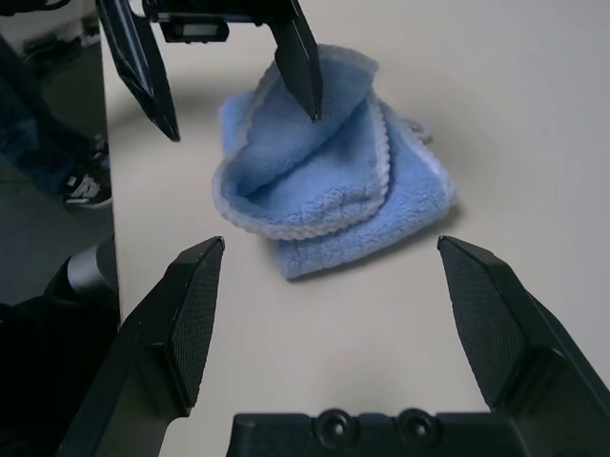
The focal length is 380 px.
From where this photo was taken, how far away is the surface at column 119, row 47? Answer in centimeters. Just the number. 17
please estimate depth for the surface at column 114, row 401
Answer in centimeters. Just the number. 7
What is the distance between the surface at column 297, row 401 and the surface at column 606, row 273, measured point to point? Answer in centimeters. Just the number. 19
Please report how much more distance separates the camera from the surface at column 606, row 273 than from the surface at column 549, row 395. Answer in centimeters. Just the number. 13
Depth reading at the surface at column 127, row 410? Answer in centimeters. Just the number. 7
